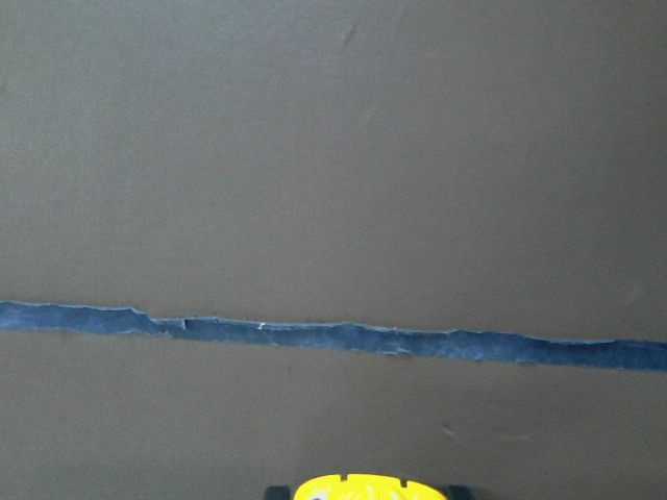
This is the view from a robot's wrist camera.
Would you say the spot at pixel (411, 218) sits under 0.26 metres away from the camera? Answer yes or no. yes
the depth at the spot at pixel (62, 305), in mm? around 164 millimetres
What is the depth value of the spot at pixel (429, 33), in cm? around 17.2 centimetres
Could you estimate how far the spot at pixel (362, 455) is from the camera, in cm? around 15.8 centimetres
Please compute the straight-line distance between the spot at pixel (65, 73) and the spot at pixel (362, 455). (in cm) around 16.8 centimetres
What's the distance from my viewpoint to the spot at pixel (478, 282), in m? around 0.163 metres
